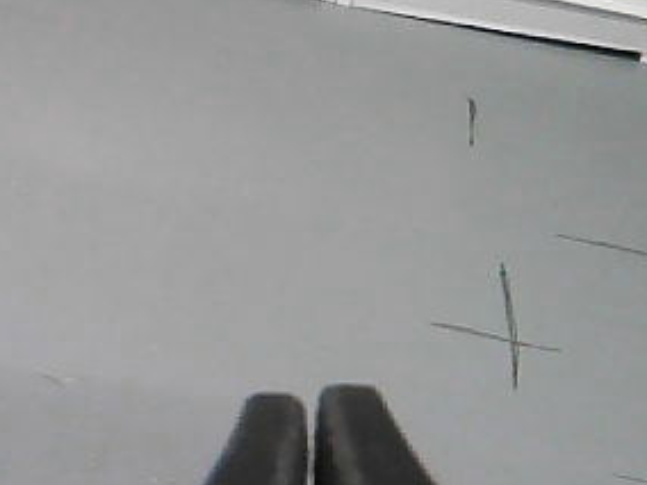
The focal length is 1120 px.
How far back from the point at [568, 137] is the point at [511, 37] along the optical axis? Reply in plain English.
Answer:
About 1.9 feet.
Compute the norm of the vector from the point at [199, 438] to the point at [208, 269]. Reply in plain English.
Answer:
1.4 feet
What distance is the point at [199, 438] from the camera at? Reply in plain English.
Answer:
Around 5.0 feet.
Is the point at [208, 269] more in the foreground than the point at [449, 121]? Answer yes or no.
Answer:
yes
depth from camera for the point at [292, 381]
Reply in plain English.
Answer:
I'd say 5.5 feet.
